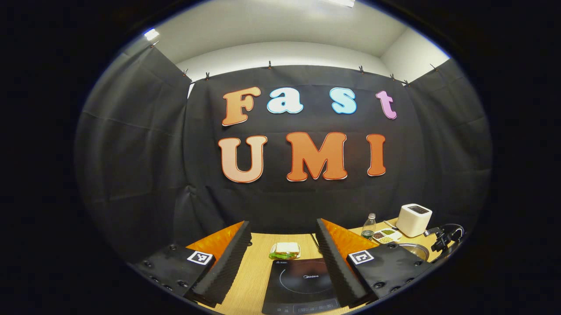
Identify whichever of the surface at (177, 88) and the sandwich at (285, 250) lies farther from the camera.
The surface at (177, 88)
How much more remote from the camera is the surface at (194, 80) than the surface at (234, 92)?
Approx. 24.3 centimeters
dist the sandwich at (285, 250) to the surface at (308, 71)?
Approx. 149.5 centimeters
So how far away from us is the surface at (184, 88) in this picture?
Approx. 97.6 centimeters
